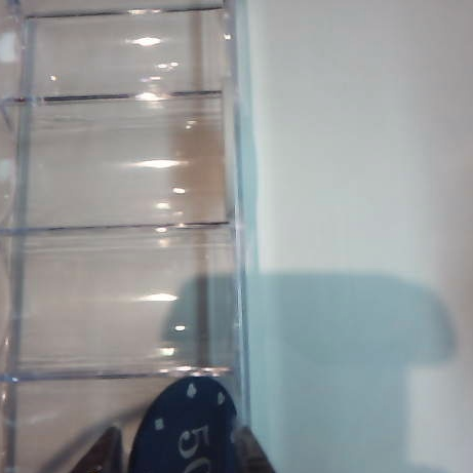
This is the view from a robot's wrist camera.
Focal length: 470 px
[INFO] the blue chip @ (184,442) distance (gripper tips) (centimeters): 1.3
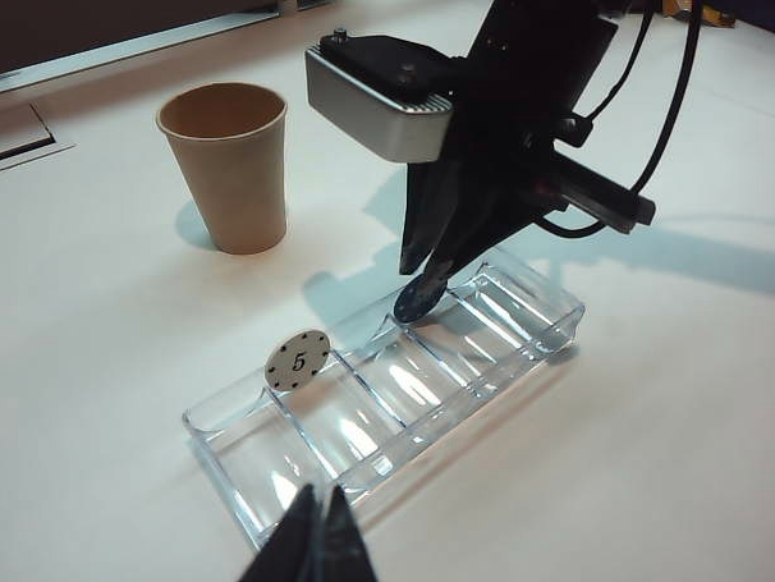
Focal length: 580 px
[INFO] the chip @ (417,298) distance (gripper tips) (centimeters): 23.5
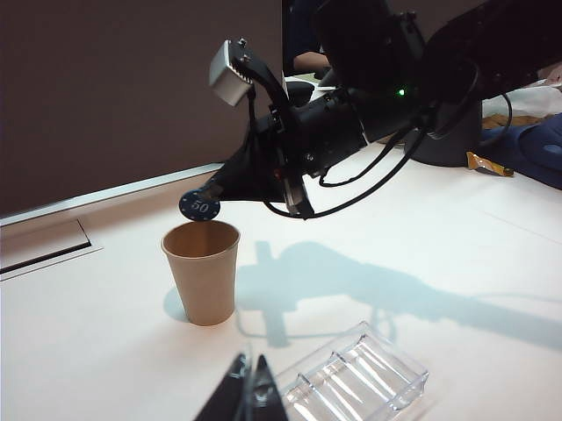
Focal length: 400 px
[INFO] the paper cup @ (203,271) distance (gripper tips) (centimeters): 28.8
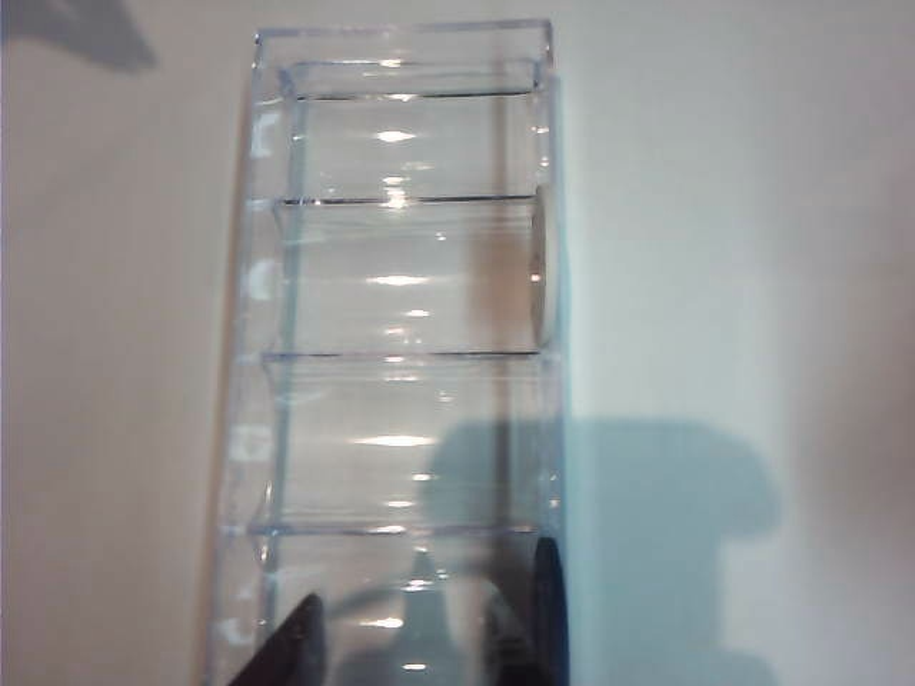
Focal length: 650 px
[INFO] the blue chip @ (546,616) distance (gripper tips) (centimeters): 5.3
